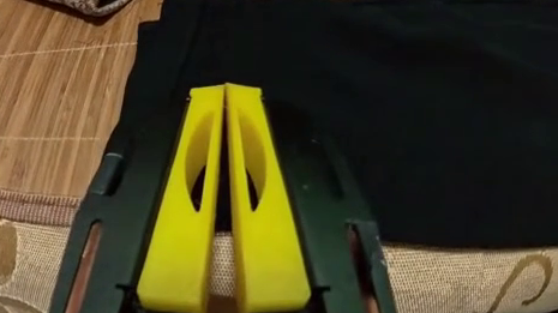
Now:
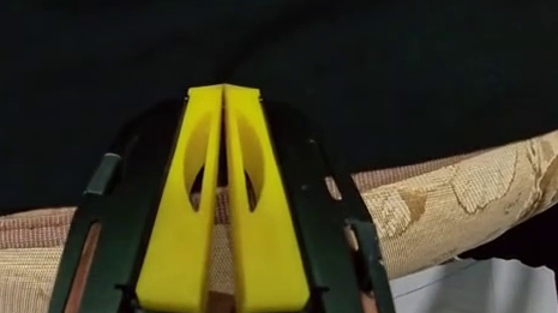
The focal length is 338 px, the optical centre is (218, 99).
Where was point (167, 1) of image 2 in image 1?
[411, 21]
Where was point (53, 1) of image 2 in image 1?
[303, 4]
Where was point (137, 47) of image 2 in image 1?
[394, 54]
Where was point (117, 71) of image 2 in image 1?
[380, 71]
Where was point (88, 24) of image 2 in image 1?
[344, 28]
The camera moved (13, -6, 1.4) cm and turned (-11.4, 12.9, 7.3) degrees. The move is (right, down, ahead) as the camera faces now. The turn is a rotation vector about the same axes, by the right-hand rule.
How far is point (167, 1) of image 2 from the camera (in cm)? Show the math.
Match in image 1: (411, 21)
Lens distortion: too large to triangulate
Depth ~ 25.0 cm
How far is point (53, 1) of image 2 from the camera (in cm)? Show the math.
Match in image 1: (303, 4)
Lens distortion: too large to triangulate
Depth ~ 24.7 cm
